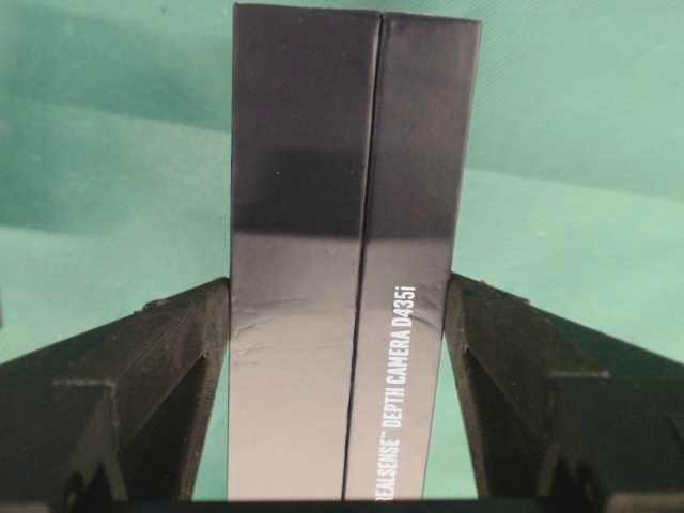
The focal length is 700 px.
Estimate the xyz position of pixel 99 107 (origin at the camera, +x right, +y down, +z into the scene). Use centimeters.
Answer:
(-9.5, -6.4, 27.8)

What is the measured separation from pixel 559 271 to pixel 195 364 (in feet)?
0.63

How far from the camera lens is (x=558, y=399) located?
9.0 centimetres

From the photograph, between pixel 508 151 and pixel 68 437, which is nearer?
pixel 68 437

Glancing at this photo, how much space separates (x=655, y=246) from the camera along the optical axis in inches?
10.80

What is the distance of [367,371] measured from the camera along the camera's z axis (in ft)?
0.53

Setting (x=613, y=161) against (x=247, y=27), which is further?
(x=613, y=161)

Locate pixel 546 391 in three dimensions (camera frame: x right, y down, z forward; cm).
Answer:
(2.8, 1.7, 9.4)

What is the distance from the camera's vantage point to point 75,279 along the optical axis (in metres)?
0.30

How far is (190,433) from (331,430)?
46 millimetres

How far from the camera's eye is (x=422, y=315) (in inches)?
6.14

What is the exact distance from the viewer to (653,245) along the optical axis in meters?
0.27

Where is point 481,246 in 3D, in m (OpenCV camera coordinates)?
(0.059, -0.008, 0.283)

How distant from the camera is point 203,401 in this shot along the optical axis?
134 mm

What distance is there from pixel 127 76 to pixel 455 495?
9.10 inches

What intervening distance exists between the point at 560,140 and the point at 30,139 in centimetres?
21.3

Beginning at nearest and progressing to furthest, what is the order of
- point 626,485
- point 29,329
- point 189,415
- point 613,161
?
1. point 626,485
2. point 189,415
3. point 613,161
4. point 29,329

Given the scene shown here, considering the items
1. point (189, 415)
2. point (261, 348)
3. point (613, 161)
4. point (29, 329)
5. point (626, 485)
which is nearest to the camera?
point (626, 485)

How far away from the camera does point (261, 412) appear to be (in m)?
0.16

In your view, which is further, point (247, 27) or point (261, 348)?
point (261, 348)

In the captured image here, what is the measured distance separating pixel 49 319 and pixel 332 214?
209 millimetres

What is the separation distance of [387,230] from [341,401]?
42mm

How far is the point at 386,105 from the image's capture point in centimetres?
13.9
